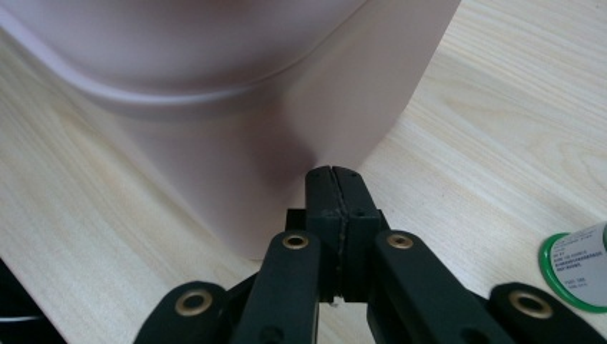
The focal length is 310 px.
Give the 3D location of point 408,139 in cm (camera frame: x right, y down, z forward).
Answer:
(6.7, -2.0, 19.6)

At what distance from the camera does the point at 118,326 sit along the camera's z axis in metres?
0.141

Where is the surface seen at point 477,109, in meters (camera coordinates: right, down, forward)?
(0.118, -0.042, 0.210)

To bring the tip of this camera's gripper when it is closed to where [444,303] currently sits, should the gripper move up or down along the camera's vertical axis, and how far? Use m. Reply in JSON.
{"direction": "down", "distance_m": 0.016}

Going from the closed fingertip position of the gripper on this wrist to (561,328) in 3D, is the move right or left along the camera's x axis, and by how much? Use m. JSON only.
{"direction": "right", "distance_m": 0.034}

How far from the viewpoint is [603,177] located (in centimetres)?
18.8

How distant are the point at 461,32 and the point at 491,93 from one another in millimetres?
65

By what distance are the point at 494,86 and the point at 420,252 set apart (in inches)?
8.06

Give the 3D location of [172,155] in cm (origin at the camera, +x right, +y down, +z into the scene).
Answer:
(-2.9, -0.4, 6.9)

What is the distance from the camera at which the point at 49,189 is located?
0.563 feet

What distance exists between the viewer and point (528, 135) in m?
0.201

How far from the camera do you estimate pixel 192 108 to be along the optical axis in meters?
0.057

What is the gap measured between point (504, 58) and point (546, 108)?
51mm

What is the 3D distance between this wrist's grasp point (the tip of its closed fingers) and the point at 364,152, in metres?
0.071

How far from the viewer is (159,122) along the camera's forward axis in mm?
60

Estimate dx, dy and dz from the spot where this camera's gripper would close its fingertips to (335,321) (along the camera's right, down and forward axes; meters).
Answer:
(0.006, 0.064, 0.033)

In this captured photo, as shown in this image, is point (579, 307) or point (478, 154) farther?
point (478, 154)

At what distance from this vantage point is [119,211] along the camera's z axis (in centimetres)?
16.6

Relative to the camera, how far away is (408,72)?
156mm

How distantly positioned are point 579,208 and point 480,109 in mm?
81

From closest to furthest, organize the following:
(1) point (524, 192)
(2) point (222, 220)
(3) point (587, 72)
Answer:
(2) point (222, 220), (1) point (524, 192), (3) point (587, 72)

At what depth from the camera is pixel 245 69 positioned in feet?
0.179

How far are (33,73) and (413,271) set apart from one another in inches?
10.56

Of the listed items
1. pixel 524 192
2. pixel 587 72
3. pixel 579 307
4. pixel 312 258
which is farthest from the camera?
pixel 587 72

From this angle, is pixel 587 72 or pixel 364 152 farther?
pixel 587 72

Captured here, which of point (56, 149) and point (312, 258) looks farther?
point (56, 149)

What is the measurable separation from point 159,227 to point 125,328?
4.8 cm
